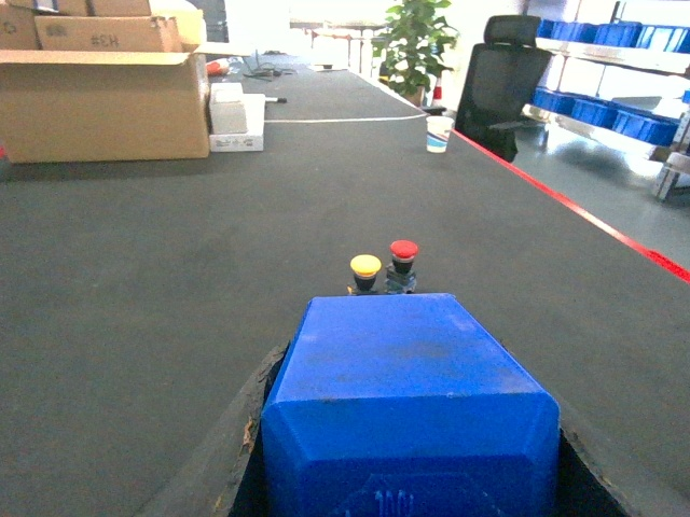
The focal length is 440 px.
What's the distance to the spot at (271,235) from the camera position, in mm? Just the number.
793

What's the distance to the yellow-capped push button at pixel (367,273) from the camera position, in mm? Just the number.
555

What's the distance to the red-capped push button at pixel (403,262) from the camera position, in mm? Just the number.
599

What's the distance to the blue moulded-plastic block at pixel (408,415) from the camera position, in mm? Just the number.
65

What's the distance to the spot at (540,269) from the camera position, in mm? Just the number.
721

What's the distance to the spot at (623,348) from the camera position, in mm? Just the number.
560

